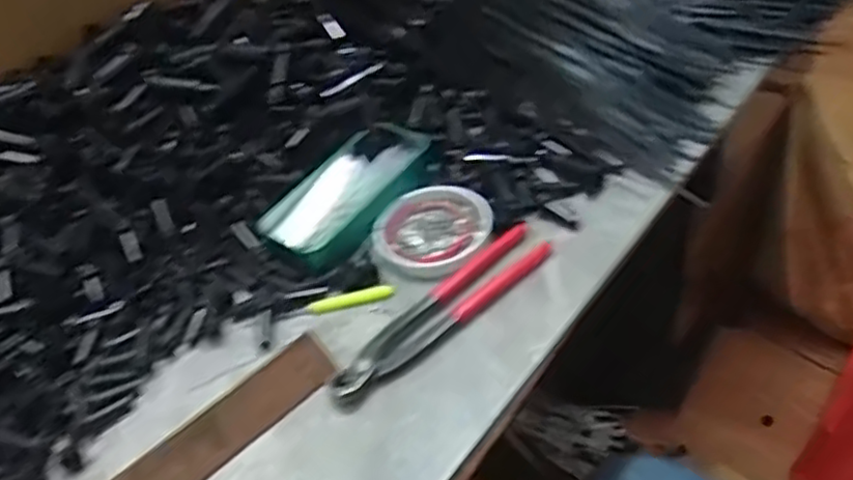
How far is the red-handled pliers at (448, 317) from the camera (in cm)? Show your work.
Edges: (333, 401), (542, 240)
Real size across the view ≈ 18.8 cm
Size in pixels = √((542 - 333)² + (401 - 240)²) = 264 px
Focal length ≈ 730 px
Distance from the camera = focal length · real size / size in pixels = 730 · 18.8 / 264 = 52.0 cm
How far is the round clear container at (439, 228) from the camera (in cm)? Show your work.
Edges: (370, 232), (491, 232)
Real size across the view ≈ 9.6 cm
Size in pixels = 491 - 370 = 121 px
Distance from the camera = focal length · real size / size in pixels = 730 · 9.6 / 121 = 57.9 cm
